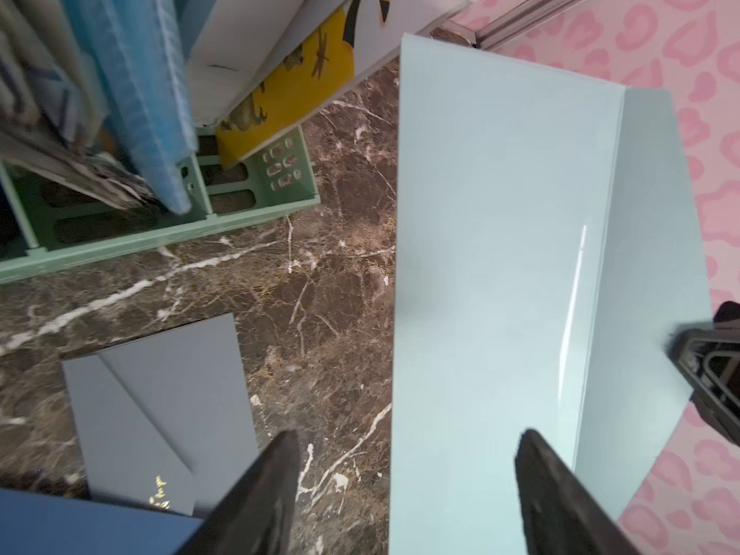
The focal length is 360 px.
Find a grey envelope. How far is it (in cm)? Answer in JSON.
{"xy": [161, 408], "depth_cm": 27.0}
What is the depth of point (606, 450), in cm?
17.4
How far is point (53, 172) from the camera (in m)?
0.12
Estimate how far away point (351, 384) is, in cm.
39.5
